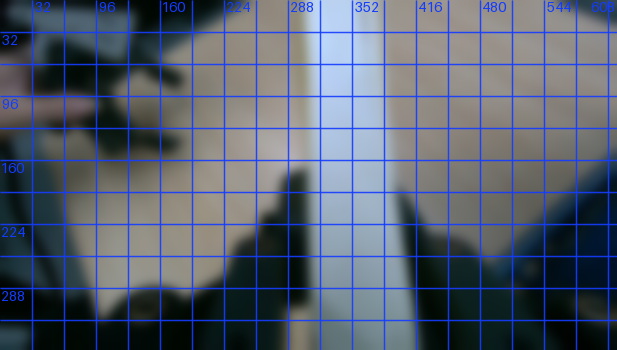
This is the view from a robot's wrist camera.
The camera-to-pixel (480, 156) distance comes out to 30 centimeters.
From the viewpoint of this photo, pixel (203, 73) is 42 centimeters away.
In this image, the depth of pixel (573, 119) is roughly 30 centimeters.
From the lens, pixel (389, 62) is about 37 centimeters away.
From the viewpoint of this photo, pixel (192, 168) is 35 centimeters away.
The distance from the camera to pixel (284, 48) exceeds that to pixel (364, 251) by 35 centimeters.
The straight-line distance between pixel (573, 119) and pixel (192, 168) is 39 centimeters.
